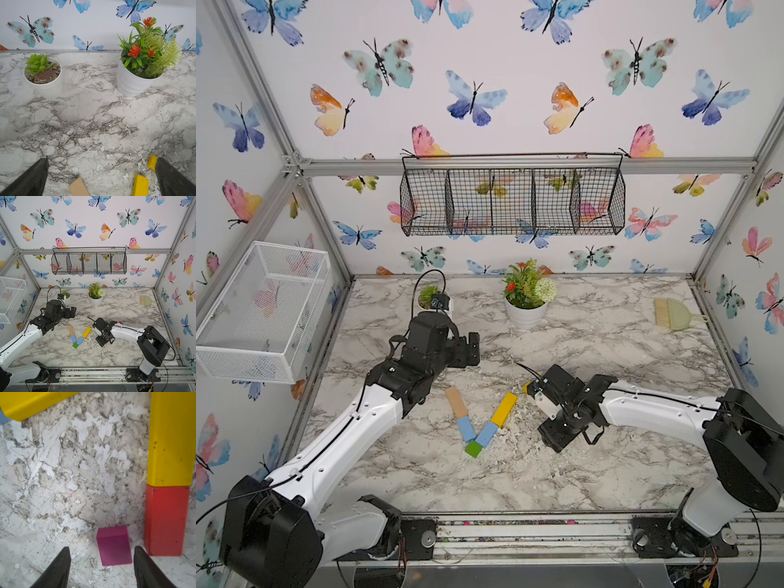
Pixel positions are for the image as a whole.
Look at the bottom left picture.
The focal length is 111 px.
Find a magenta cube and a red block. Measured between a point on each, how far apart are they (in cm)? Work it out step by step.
Magenta cube: pixel (114, 546), depth ≈ 10.4 cm
Red block: pixel (166, 519), depth ≈ 9.3 cm
Offset in the image plane ≈ 5.0 cm
Depth offset = 10.4 - 9.3 = 1.1 cm
Distance = √(offset in the image plane² + depth offset²) = √(5.0² + 1.1²) = 5.1 cm
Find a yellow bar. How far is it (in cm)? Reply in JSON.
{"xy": [173, 438], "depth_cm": 7.9}
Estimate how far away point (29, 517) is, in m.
0.123
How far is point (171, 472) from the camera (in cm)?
8.4
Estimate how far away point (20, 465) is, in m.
0.110
